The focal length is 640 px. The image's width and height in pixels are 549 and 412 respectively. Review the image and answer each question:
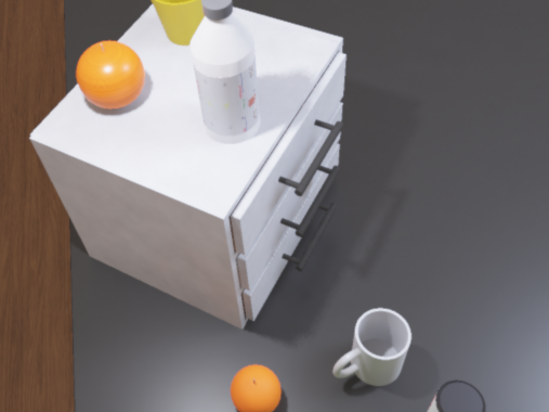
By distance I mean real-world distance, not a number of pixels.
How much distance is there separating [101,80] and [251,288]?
0.332 m

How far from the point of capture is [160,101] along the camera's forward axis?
800mm

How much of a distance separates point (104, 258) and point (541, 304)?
0.641 m

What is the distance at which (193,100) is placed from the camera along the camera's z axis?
0.799m

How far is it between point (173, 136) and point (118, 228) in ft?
0.559

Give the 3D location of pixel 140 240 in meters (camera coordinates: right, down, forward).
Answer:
(-0.180, 0.046, 0.850)

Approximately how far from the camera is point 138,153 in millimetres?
751

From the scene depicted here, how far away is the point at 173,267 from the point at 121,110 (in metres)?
0.223

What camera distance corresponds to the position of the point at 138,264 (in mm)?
923

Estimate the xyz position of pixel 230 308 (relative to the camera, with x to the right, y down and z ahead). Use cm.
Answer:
(-6.2, 14.1, 88.2)

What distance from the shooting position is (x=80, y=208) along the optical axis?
2.844 ft

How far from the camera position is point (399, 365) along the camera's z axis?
0.832 m

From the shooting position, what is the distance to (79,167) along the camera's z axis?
2.517 feet

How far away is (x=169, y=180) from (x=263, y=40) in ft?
0.842

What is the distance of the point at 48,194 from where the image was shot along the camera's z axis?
6.364ft

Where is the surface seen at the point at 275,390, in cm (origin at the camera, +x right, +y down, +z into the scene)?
(0.1, 23.4, 81.9)

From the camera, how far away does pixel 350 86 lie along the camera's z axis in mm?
1197
